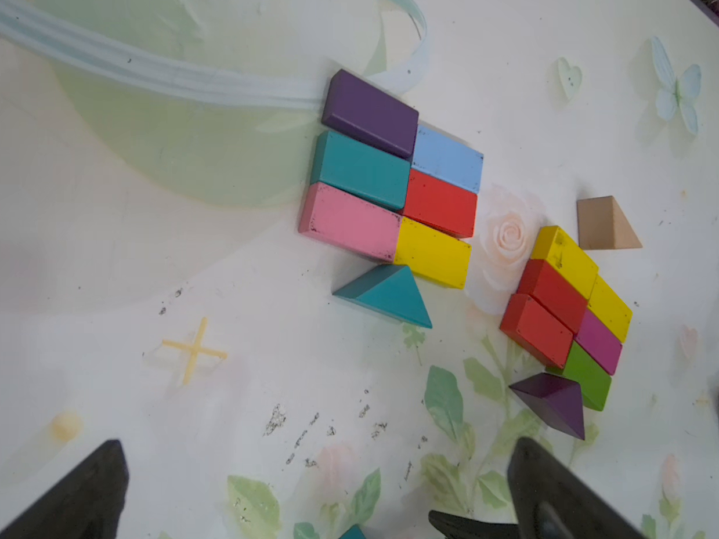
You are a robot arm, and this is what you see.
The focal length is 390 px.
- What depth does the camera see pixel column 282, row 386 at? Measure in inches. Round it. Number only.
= 9
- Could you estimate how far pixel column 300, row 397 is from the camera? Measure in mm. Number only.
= 229
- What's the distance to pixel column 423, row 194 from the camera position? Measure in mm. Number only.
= 258
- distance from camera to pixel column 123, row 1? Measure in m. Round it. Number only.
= 0.18
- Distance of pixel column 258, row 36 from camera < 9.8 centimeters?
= no
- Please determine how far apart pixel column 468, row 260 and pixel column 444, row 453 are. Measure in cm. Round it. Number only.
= 13
